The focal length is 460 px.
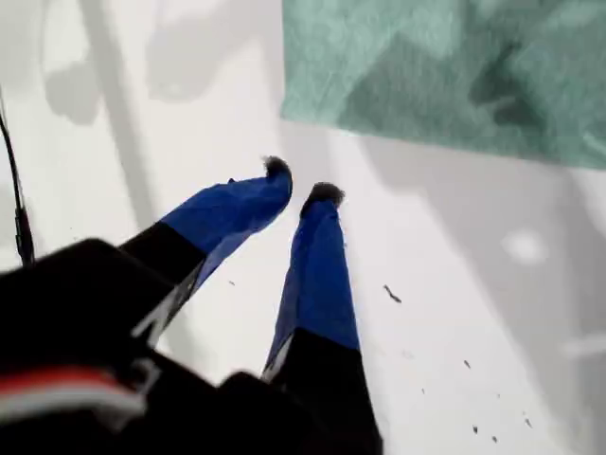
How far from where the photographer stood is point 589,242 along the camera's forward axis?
172 millimetres

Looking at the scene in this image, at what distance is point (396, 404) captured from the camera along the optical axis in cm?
25.4

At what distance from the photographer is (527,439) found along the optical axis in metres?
0.213

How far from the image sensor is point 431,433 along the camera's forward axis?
9.67 inches

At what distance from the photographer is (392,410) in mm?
258

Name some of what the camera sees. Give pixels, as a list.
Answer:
- tshirt (445, 77)
